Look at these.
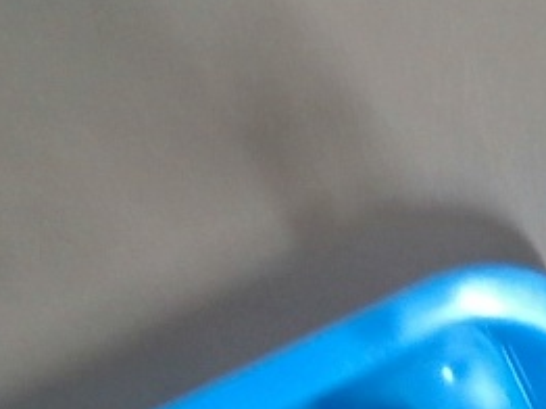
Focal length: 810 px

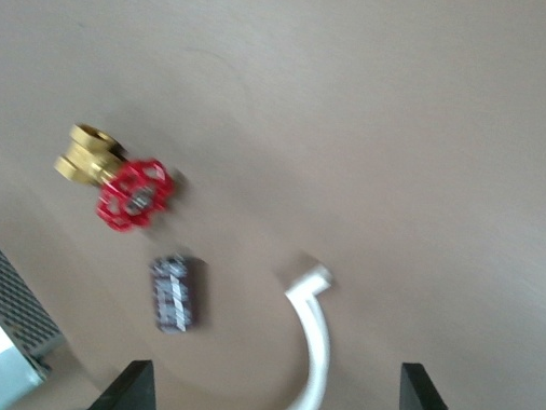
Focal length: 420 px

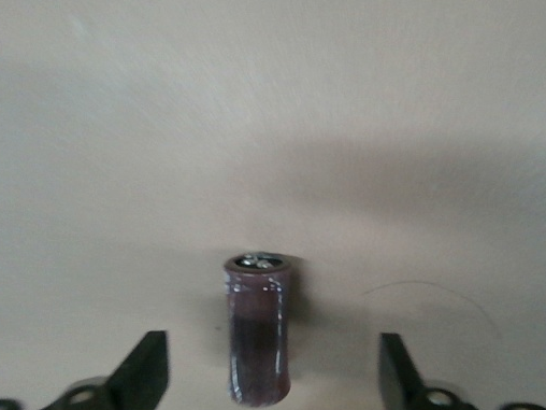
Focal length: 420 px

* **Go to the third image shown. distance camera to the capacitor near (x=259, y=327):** 17.7 cm
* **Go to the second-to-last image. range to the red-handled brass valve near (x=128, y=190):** 25.8 cm
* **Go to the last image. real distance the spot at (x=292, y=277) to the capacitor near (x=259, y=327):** 3.3 cm
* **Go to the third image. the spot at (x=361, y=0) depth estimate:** 17.6 cm
